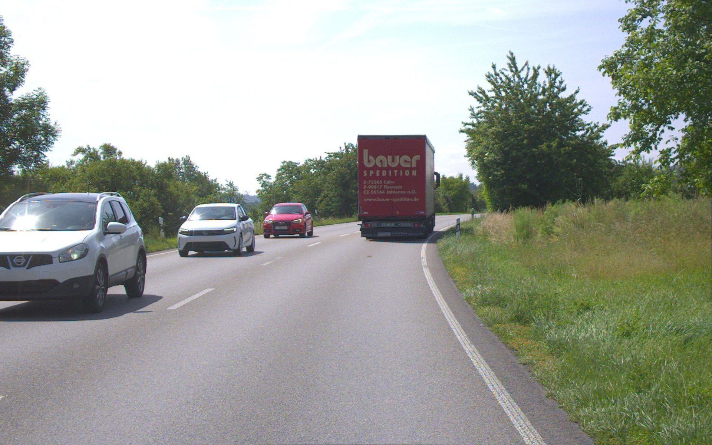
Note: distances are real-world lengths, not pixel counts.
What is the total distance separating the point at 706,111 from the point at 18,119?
29.1 meters

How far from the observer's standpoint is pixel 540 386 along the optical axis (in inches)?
418

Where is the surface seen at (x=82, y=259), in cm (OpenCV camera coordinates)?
(-370, 55, 1731)

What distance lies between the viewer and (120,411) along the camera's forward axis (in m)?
9.25

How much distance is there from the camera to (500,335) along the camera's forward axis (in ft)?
47.8

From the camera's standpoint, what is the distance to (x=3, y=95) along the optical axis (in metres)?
48.0

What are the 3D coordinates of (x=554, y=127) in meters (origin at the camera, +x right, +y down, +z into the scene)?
(10.97, -4.89, 69.27)

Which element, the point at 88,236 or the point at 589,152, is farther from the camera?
the point at 589,152

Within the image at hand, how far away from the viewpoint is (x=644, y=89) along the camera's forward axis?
1120 inches

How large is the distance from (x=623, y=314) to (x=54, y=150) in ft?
136

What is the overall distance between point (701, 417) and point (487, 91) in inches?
2443

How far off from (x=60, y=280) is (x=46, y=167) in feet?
122

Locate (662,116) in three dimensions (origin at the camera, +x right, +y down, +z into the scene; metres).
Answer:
(7.11, -2.33, 29.22)

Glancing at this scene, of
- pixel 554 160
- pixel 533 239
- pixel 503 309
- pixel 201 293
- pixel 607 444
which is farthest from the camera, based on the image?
pixel 554 160

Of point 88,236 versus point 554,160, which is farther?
point 554,160

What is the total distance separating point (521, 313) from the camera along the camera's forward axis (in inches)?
611

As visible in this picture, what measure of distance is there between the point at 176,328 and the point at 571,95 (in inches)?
2257

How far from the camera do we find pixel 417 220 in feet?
164

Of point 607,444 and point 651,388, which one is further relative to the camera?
point 651,388

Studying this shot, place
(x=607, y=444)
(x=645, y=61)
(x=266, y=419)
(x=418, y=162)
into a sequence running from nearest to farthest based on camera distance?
(x=607, y=444)
(x=266, y=419)
(x=645, y=61)
(x=418, y=162)

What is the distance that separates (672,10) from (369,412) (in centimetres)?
2480

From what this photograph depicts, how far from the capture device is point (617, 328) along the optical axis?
12.7m

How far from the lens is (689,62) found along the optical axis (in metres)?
27.1
